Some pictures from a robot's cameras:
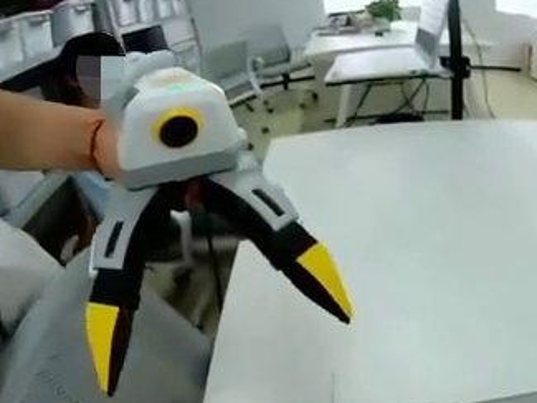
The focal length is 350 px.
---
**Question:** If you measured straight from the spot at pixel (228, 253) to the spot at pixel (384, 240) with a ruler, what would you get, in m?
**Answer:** The distance is about 0.788m.

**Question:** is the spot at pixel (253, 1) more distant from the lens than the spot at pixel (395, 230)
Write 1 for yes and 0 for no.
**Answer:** 1

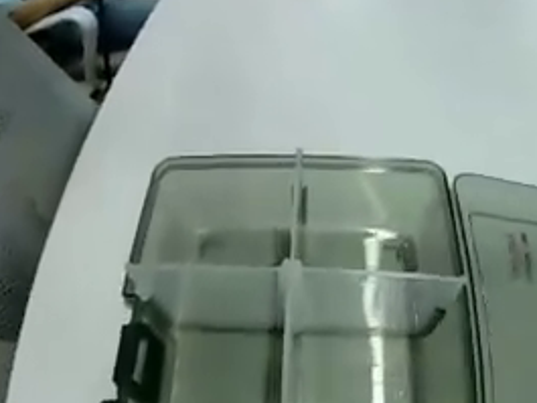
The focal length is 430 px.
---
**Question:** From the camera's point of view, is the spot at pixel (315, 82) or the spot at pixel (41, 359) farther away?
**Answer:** It's the spot at pixel (315, 82).

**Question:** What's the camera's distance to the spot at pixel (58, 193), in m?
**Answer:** Somewhere near 0.256m.

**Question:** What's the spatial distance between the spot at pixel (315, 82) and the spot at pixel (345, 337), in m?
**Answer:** It's about 0.171m.

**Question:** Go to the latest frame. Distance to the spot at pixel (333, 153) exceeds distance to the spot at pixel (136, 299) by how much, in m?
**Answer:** Just about 0.092m.

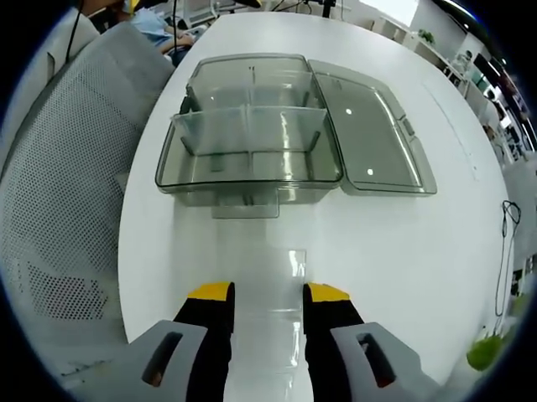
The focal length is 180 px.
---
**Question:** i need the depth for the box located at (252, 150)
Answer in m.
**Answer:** 0.152m.

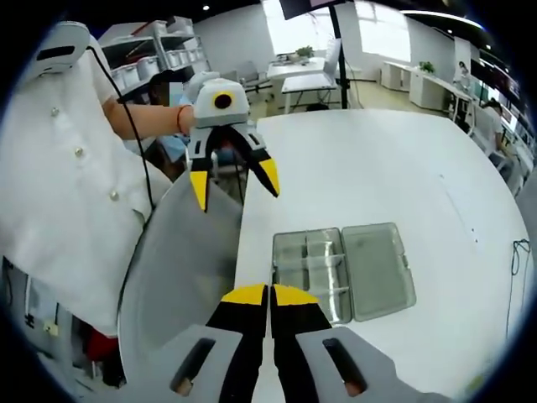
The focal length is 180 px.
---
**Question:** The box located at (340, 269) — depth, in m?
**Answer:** Depth: 0.269m.

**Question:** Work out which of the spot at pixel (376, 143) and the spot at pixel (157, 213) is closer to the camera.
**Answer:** The spot at pixel (157, 213) sits closer.

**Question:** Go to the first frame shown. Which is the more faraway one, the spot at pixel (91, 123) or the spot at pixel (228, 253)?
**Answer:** The spot at pixel (228, 253), it's more distant.

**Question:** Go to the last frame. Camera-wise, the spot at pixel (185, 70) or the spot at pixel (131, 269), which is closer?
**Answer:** It looks like the spot at pixel (131, 269) is nearer.

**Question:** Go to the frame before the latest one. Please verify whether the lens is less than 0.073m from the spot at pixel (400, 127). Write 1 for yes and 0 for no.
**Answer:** 0

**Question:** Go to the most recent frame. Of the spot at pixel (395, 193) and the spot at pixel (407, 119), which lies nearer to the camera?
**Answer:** Going with the spot at pixel (395, 193).

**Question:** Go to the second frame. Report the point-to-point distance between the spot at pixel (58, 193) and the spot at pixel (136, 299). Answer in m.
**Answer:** roughly 0.154m

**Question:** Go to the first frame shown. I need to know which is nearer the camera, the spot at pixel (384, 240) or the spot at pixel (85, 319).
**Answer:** Pretty sure it's the spot at pixel (85, 319).

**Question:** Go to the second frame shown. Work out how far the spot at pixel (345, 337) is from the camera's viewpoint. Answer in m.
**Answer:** About 0.167m from the camera.

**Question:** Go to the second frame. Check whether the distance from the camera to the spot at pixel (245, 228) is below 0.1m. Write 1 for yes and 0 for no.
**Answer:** 0

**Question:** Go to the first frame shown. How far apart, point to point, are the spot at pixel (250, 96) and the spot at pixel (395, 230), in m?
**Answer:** Around 2.614m.

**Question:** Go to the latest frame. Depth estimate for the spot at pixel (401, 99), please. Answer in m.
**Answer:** Roughly 2.431m.

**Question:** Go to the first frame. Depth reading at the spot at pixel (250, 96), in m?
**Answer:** I'd say 2.838m.

